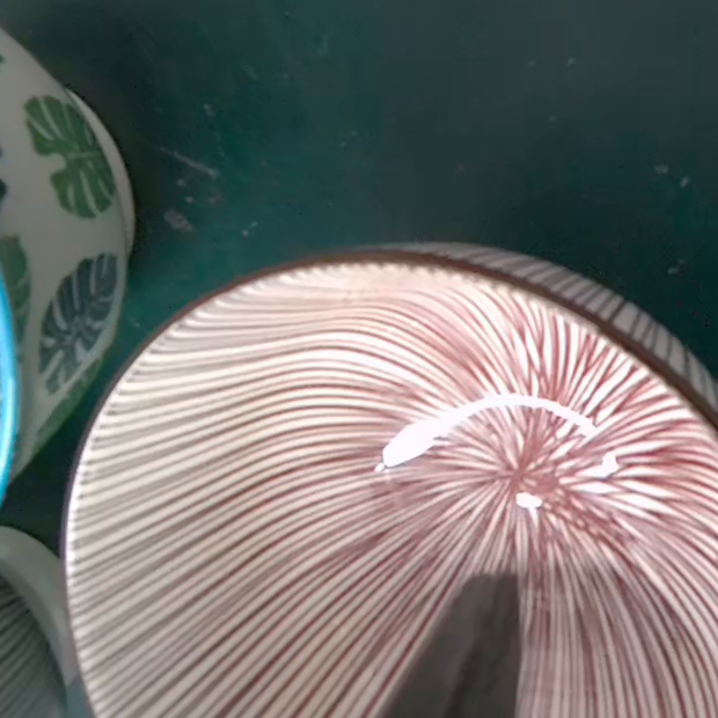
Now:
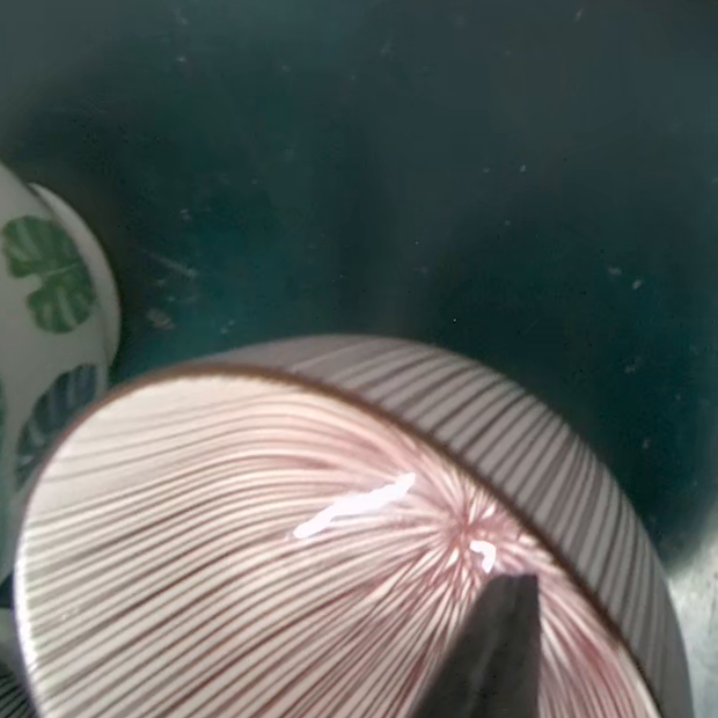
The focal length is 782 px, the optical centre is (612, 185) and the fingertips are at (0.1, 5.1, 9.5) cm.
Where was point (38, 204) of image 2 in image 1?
[58, 87]
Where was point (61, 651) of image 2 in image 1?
[108, 564]
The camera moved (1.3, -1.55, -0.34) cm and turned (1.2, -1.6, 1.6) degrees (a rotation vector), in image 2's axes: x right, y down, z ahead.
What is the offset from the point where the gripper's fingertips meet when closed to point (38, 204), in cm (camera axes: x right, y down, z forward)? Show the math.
In image 1: (58, 87)
Lens distortion: small, but non-square pixels can throw off triangulation
Depth by eye ≈ 16.4 cm
Right of the camera = (x - centre x) * depth / focal length = (38 - 612) * 16.4 / 782 = -12.0 cm
Down from the camera = (y - centre y) * depth / focal length = (204 - 185) * 16.4 / 782 = 0.4 cm
From the fingertips = (right, down, depth) - fingertips = (-12.0, 0.4, 16.4) - (0.1, 5.1, 9.5) = (-12.1, -4.7, 6.9) cm
If I closed now, would that point be between the fingertips? no
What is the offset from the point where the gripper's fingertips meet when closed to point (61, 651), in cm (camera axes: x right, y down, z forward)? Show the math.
In image 1: (108, 564)
Lens distortion: small, but non-square pixels can throw off triangulation
Depth by eye ≈ 12.7 cm
Right of the camera ≈ -9.0 cm
Down from the camera ≈ 7.1 cm
From the fingertips = (right, down, depth) - fingertips = (-9.0, 7.1, 12.7) - (0.1, 5.1, 9.5) = (-9.1, 2.0, 3.2) cm
If I closed now, would that point be between the fingertips? no
